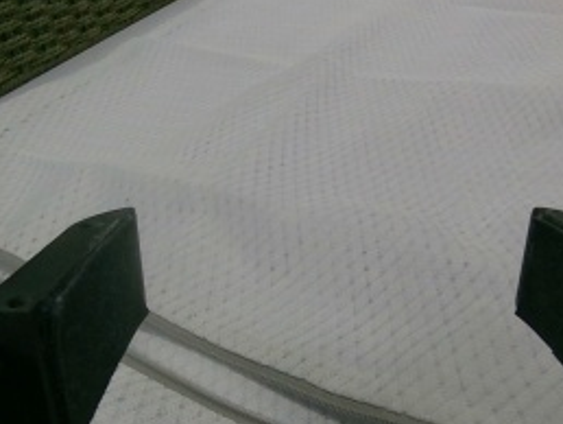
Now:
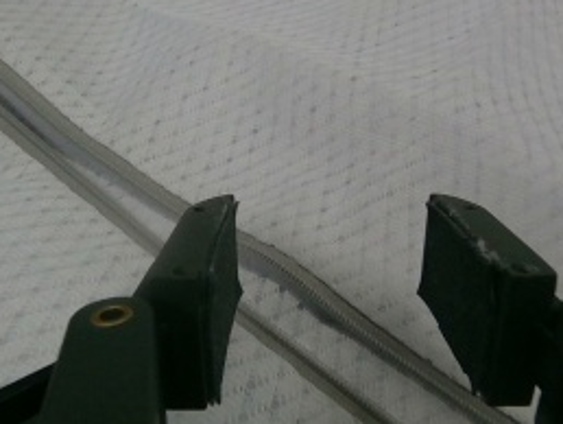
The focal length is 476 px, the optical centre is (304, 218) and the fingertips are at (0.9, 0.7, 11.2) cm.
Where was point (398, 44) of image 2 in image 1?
[207, 155]
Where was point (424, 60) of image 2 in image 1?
[226, 163]
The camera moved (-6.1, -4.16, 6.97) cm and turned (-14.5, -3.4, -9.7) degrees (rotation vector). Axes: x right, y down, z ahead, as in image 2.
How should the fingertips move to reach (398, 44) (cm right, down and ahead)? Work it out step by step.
Same point in image 1: (207, 155)
Lens distortion: small
Corrected for the turn = (207, 155) rotated by (14.5, 3.4, 9.7) degrees = (253, 13)
Disparity in x = 253 - 398 = -145 px
Pixels from centre = 253 - 304 = -51 px
Depth = (focal length × move right - pixels from centre × move ahead) / disparity = (476 × (-6.1) - (-51) × 6.97) / (-145) = (-2903.6 - (-355.47)) / (-145) = -2548.13 / (-145) = 17.6 cm
Right of the camera = (x - centre x) × depth / focal length = (398 - 304) × 17.6 / 476 = 3.5 cm
Down from the camera = (y - centre y) × depth / focal length = (44 - 218) × 17.6 / 476 = -6.4 cm
From the fingertips = (right, down, depth) - fingertips = (3.5, -6.4, 17.6) - (0.9, 0.7, 11.2) = (2.6, -7.1, 6.4) cm
Between the fingers? no
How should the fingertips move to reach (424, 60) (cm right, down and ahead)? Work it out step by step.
Same point in image 1: (226, 163)
Lens distortion: small
Corrected for the turn = (226, 163) rotated by (14.5, 3.4, 9.7) degrees = (272, 25)
Disparity in x = 272 - 424 = -152 px
Pixels from centre = 272 - 304 = -32 px
Depth = (focal length × move right - pixels from centre × move ahead) / disparity = (476 × (-6.1) - (-32) × 6.97) / (-152) = (-2903.6 - (-223.04)) / (-152) = -2680.56 / (-152) = 17.6 cm
Right of the camera = (x - centre x) × depth / focal length = (424 - 304) × 17.6 / 476 = 4.4 cm
Down from the camera = (y - centre y) × depth / focal length = (60 - 218) × 17.6 / 476 = -5.8 cm
From the fingertips = (right, down, depth) - fingertips = (4.4, -5.8, 17.6) - (0.9, 0.7, 11.2) = (3.5, -6.5, 6.4) cm
Between the fingers? no
